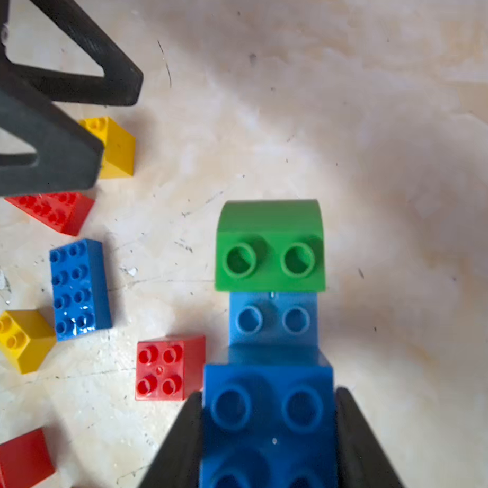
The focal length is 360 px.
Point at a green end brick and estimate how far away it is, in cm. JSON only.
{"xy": [269, 238], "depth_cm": 10.2}
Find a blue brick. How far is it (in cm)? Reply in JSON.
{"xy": [75, 260], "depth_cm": 26.5}
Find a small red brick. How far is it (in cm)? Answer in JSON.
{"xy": [170, 357], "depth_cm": 21.6}
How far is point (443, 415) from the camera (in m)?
0.215
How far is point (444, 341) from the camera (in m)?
0.223
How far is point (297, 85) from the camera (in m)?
0.281
